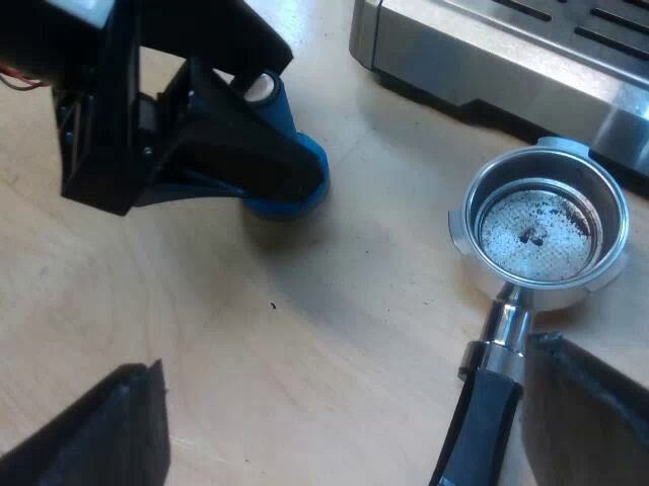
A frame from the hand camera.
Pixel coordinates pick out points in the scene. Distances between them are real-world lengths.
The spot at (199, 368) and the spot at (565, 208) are 173 mm apart.
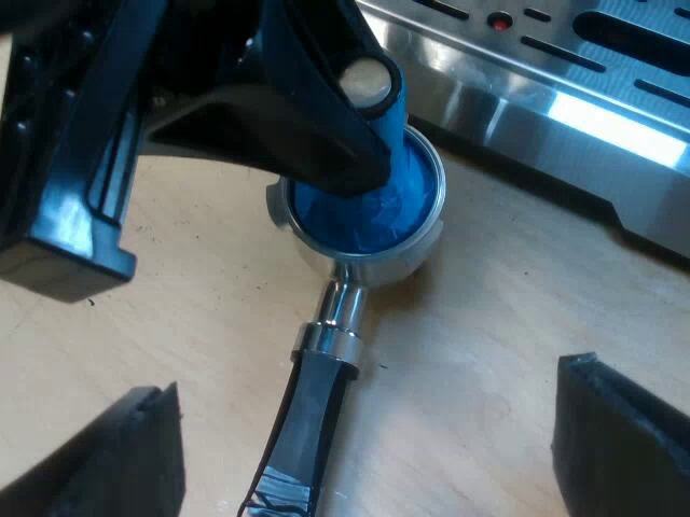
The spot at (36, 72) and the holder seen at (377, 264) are 130 mm apart.
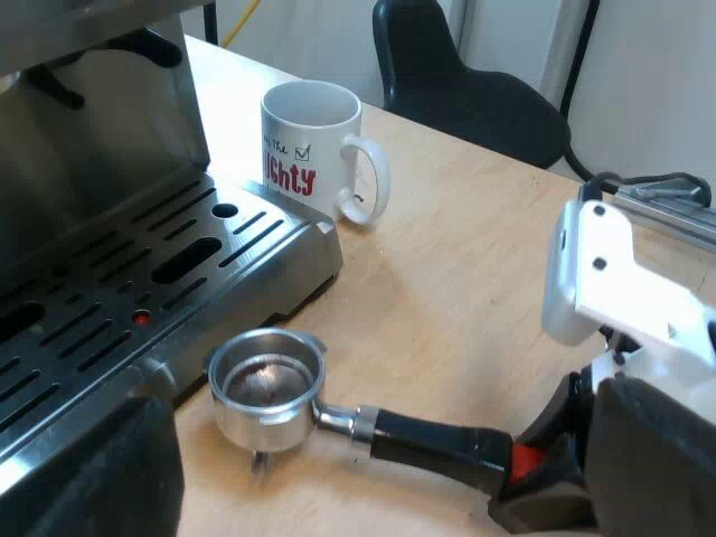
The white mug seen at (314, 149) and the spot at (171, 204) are 116 mm apart.
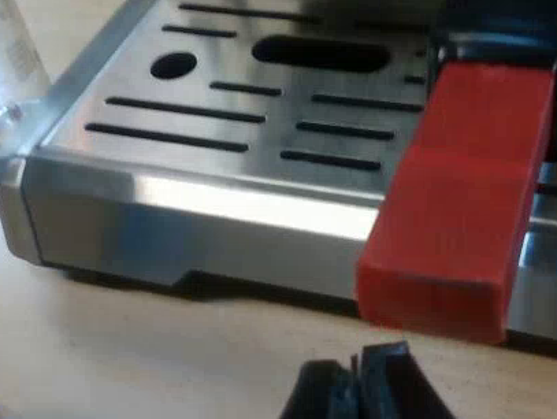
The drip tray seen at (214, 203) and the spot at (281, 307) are 55 mm apart.
